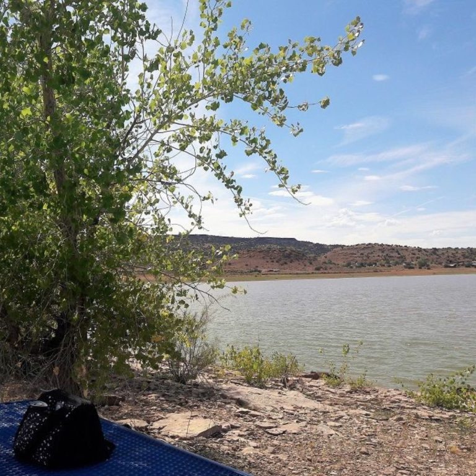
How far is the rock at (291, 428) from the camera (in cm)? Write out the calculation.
Edges: (280, 428), (306, 427)
True size: about 28.3 cm
Size in the image = sqrt((306 - 280)^2 + (428 - 427)^2) = 26 px
Focal length: about 570 px
Depth = focal length * true size / size in the image = 570 * 28.3 / 26 = 620.4 cm
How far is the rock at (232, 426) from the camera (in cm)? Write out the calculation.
Edges: (221, 428), (240, 424)
True size: about 20.1 cm
Size in the image = sqrt((240 - 221)^2 + (428 - 424)^2) = 19 px
Depth = focal length * true size / size in the image = 570 * 20.1 / 19 = 603.0 cm
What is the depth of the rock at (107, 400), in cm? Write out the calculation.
Edges: (96, 400), (122, 399)
True size: about 30.9 cm
Size in the image = sqrt((122 - 96)^2 + (400 - 399)^2) = 26 px
Depth = focal length * true size / size in the image = 570 * 30.9 / 26 = 677.4 cm
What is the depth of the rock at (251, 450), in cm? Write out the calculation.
Edges: (241, 450), (259, 450)
True size: about 16.7 cm
Size in the image = 259 - 241 = 18 px
Depth = focal length * true size / size in the image = 570 * 16.7 / 18 = 528.8 cm
